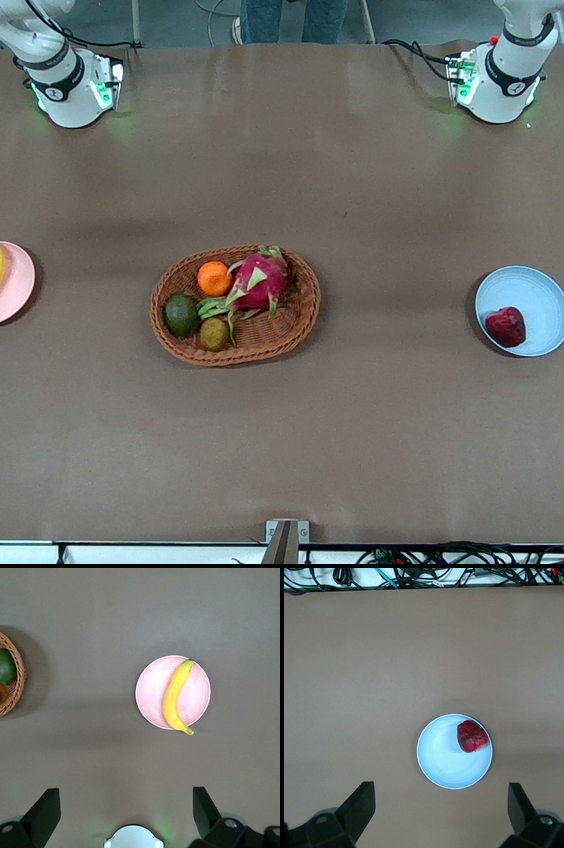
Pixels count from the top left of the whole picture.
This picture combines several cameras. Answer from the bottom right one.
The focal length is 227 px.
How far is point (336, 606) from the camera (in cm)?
63.0
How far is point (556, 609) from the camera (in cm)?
61.8
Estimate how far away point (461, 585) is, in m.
0.638
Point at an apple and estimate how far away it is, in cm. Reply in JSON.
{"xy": [471, 736], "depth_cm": 54.4}
